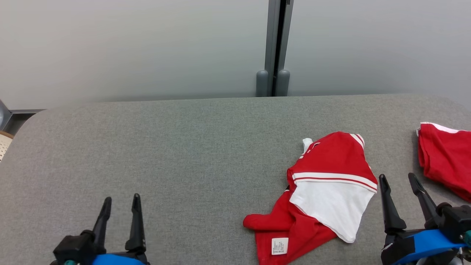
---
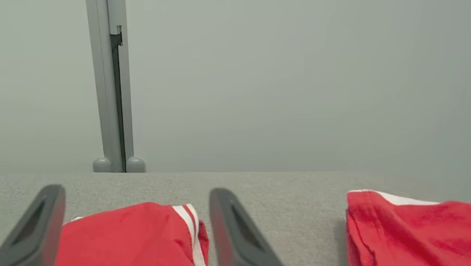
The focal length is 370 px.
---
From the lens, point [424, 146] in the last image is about 31.1 inches away.
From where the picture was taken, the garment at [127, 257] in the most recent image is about 9.2 inches away.
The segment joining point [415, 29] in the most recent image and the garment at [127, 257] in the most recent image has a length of 25.0 inches.
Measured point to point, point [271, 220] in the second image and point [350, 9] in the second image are 17.2 inches apart.
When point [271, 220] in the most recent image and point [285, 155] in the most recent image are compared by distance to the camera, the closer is point [271, 220] in the most recent image.
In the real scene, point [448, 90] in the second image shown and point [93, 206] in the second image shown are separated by 25.8 inches, point to point.
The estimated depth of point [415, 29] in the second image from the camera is 27.5 inches.
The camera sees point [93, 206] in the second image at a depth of 14.2 inches.
